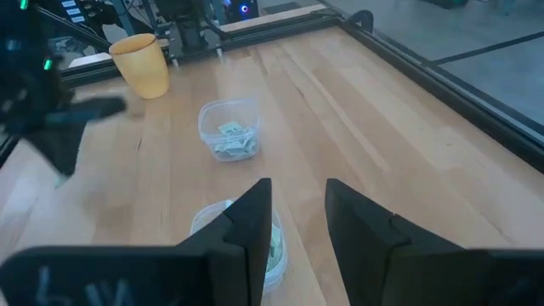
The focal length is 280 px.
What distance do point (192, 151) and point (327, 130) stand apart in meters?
0.20

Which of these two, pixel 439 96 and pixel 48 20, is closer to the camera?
pixel 439 96

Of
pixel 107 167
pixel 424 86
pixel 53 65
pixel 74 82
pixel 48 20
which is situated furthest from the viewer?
pixel 74 82

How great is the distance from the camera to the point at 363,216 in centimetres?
7.3

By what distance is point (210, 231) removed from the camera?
0.214 feet

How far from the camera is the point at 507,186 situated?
30.4 centimetres

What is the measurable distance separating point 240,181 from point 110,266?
12.87 inches

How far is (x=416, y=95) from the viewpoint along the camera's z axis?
449mm

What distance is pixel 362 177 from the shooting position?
0.34 meters

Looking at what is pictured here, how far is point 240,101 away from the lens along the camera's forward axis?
415 mm

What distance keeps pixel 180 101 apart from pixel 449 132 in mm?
449

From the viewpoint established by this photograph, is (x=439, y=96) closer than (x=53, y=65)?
No

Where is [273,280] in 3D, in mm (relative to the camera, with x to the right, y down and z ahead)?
(1, 101, 218)

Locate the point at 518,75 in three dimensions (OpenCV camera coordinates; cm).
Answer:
(178.7, -56.7, 198.1)

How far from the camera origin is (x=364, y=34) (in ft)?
2.01

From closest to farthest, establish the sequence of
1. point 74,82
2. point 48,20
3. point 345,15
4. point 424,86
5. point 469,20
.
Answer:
point 424,86 → point 48,20 → point 74,82 → point 345,15 → point 469,20

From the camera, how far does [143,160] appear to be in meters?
0.41

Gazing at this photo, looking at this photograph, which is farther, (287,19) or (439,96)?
(287,19)

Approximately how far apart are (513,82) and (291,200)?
239.4 centimetres

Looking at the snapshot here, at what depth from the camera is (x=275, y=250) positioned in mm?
239

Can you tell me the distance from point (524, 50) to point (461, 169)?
2740 millimetres

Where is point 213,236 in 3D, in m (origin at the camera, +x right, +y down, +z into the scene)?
(-0.013, 0.019, 0.063)

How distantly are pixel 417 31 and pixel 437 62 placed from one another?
0.66 metres
